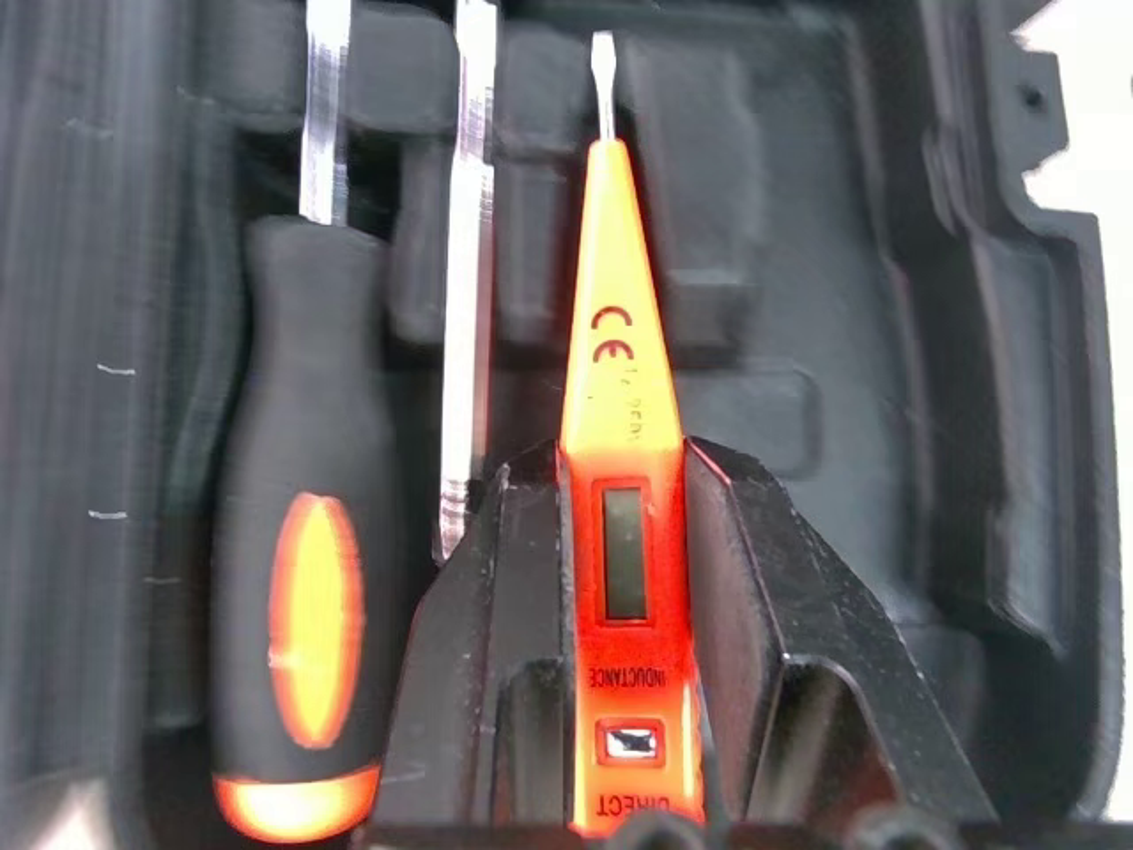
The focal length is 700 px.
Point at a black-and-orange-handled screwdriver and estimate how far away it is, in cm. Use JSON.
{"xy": [316, 654], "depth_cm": 9.0}
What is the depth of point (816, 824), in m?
0.061
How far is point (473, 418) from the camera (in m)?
0.102
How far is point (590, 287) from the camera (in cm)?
9.8
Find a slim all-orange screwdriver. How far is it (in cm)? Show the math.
Position in the image: (620, 427)
Endpoints: (559, 437), (681, 430)
Span in the image = √((681 − 559)² + (437 − 430)²) = 122 px
True span ≈ 1.6 cm
Distance = focal length × true span ÷ span in the image = 700 × 1.6 ÷ 122 = 9.2 cm
